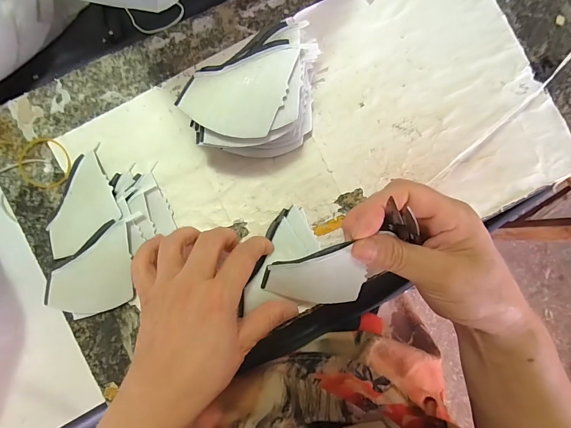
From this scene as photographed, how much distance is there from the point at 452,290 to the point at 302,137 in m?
0.173

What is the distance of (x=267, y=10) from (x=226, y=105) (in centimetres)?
13.8

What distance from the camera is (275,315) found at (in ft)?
0.884

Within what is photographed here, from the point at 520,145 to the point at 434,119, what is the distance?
86 mm

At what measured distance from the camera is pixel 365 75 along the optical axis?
0.320 meters

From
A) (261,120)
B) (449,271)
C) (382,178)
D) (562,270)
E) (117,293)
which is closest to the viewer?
(449,271)

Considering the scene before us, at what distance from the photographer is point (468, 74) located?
32.8cm

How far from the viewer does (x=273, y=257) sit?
0.963 ft

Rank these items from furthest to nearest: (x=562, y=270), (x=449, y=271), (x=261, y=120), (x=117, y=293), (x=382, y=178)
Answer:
(x=562, y=270) > (x=382, y=178) > (x=117, y=293) > (x=261, y=120) > (x=449, y=271)

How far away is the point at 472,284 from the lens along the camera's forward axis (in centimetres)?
21.3

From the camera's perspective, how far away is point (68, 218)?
27.3 centimetres

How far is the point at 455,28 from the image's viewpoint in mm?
333

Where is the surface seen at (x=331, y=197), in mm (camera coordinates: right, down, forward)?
(41, -15, 309)

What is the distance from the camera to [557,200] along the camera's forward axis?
3.043 feet

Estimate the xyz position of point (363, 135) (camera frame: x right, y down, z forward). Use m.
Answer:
(0.073, -0.074, 0.317)

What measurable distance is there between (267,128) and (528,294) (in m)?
1.271

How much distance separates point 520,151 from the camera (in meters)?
0.330

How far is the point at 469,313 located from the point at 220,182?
0.710 feet

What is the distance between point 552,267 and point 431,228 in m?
1.235

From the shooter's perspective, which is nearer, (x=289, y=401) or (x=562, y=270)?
(x=289, y=401)

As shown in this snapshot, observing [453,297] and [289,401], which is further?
[289,401]

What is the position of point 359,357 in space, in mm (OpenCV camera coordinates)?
(82, 163, 374)

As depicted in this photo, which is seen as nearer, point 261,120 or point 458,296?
point 458,296
